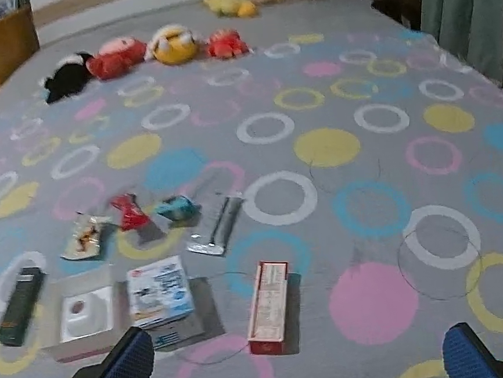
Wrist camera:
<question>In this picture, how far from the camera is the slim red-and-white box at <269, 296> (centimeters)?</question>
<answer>35.1</answer>
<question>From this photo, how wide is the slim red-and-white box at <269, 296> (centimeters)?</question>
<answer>3.5</answer>
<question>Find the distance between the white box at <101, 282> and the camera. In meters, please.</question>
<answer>0.368</answer>
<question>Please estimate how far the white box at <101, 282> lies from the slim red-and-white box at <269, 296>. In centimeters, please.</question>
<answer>20.1</answer>
